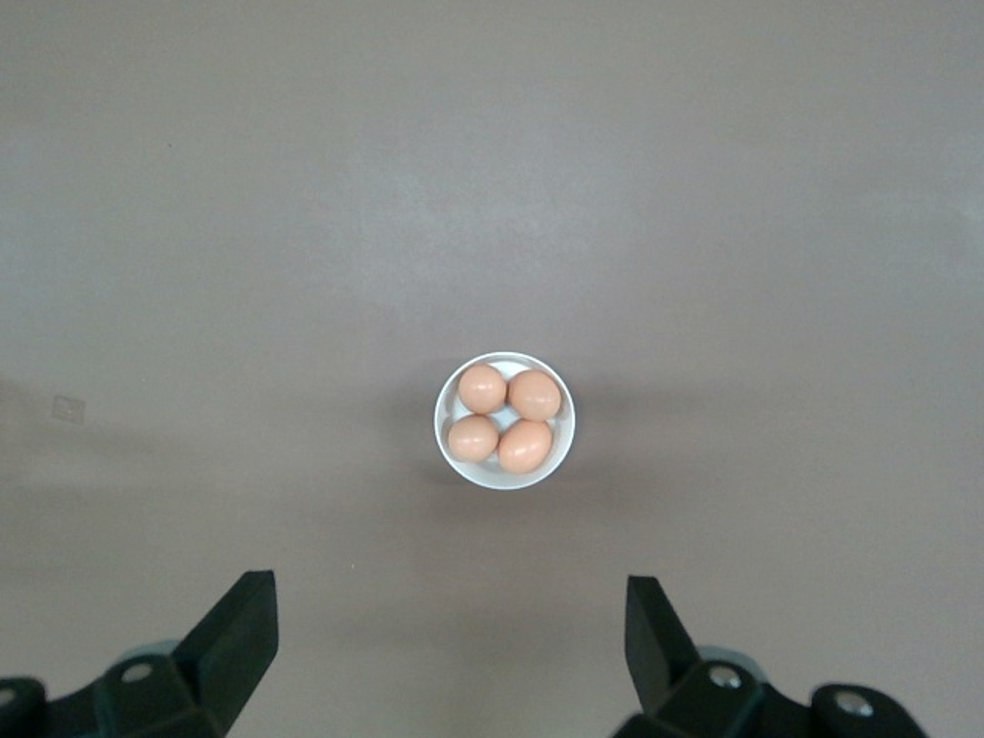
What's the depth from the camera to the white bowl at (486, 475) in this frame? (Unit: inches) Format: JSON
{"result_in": 20.5}
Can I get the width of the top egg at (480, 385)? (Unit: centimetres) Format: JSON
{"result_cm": 4.0}
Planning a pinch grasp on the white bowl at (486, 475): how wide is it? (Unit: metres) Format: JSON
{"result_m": 0.121}
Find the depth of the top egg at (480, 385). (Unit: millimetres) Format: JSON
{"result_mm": 496}
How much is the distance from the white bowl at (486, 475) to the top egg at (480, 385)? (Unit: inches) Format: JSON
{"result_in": 3.3}
